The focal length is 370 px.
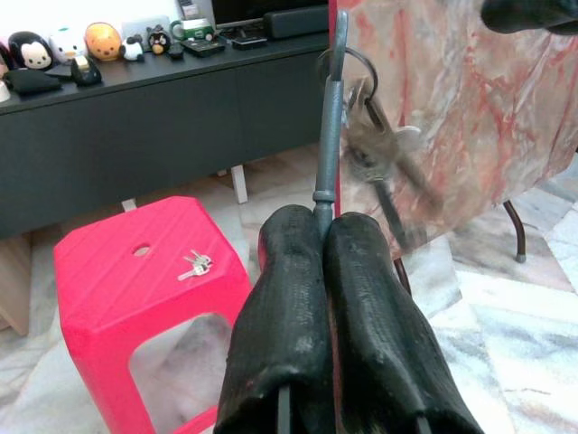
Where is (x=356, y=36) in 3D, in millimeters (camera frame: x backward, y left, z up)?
(-531, -94, 256)

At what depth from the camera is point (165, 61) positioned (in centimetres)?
115.8

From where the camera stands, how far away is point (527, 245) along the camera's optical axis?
1.241m

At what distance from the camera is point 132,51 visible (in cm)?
117.9

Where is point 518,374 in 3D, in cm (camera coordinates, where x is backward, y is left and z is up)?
(-89.3, -55.7, -39.3)

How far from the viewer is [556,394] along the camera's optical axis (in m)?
0.852

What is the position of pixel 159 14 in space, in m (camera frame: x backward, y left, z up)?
(-1.339, 0.480, 0.725)

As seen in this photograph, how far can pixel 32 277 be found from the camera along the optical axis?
1.247 m

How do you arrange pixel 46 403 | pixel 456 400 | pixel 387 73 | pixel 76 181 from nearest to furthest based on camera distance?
pixel 456 400 → pixel 387 73 → pixel 46 403 → pixel 76 181

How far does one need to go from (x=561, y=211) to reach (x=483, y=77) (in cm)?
94.5

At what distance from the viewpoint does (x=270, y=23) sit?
1289mm

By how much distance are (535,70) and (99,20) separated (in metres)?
1.321

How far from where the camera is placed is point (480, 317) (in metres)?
1.025

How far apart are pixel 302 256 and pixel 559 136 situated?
47.76 inches

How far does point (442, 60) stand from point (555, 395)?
80.3 centimetres

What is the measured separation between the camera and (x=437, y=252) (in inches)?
48.65

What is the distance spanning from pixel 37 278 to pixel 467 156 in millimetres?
1379

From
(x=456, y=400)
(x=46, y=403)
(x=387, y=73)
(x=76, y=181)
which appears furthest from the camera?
(x=76, y=181)

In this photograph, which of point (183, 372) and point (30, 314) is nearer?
point (183, 372)

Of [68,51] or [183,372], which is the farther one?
[68,51]

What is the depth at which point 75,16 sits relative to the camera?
1219mm

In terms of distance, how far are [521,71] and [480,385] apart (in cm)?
72.1

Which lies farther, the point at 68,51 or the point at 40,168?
the point at 68,51
